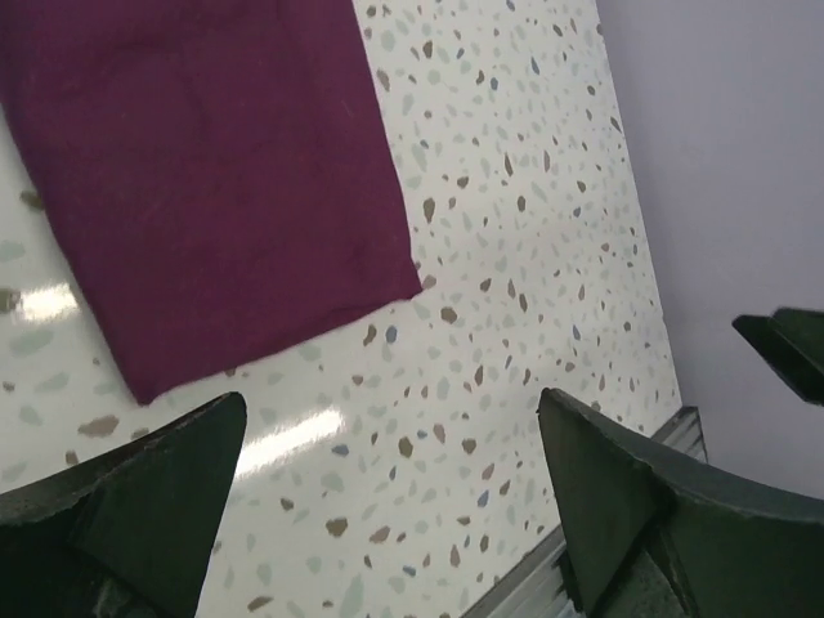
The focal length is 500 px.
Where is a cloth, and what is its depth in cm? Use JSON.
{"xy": [201, 138], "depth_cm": 31.8}
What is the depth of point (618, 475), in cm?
9.1
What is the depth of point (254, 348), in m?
0.351
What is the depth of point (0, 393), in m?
0.267
